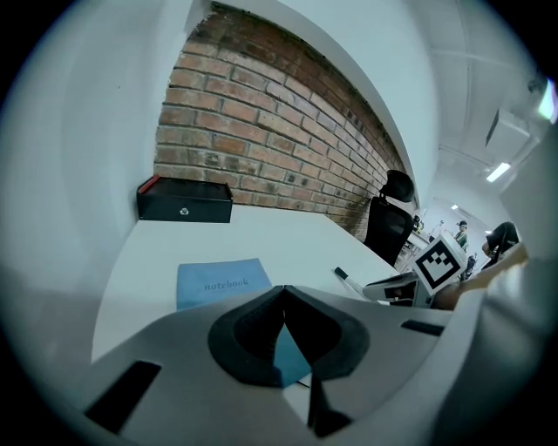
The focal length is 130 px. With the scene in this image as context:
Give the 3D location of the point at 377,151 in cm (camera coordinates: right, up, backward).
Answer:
(69.5, 51.4, -76.4)

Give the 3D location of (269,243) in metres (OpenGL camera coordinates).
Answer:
(-0.030, -0.058, -0.348)

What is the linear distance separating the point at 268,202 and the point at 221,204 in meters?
0.265

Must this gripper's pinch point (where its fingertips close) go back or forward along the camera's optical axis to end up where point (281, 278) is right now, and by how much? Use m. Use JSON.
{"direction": "forward", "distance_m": 0.144}

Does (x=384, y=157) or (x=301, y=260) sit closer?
(x=301, y=260)

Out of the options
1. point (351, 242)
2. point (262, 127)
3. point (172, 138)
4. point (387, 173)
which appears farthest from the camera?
point (387, 173)

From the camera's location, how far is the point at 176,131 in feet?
0.930

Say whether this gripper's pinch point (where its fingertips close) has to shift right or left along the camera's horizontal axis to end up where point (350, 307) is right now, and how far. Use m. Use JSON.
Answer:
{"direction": "right", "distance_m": 0.029}

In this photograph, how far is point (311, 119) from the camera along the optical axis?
0.460 m

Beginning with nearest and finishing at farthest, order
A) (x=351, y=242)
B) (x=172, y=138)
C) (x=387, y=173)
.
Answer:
(x=172, y=138) < (x=351, y=242) < (x=387, y=173)

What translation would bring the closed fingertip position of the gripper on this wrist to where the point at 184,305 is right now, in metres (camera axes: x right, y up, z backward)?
(-0.140, -0.061, -0.028)

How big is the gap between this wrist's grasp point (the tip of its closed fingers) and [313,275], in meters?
0.204

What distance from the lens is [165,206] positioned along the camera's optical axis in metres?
0.257

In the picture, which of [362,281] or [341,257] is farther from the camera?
[341,257]

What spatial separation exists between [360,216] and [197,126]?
1262mm

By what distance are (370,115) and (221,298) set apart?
1065mm

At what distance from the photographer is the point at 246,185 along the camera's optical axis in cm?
48.3

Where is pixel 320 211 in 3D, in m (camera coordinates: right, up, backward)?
(0.234, 0.063, -0.765)

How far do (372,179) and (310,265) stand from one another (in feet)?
3.233

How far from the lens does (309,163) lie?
56.2cm

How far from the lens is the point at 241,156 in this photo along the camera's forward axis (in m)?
0.420

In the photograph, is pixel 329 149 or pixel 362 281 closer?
pixel 362 281

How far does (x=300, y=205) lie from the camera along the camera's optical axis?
2.179 ft

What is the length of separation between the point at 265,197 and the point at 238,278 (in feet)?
1.287

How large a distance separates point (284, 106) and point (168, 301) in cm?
61.5

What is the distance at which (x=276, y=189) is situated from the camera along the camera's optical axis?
21.88 inches

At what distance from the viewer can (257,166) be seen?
0.466 m
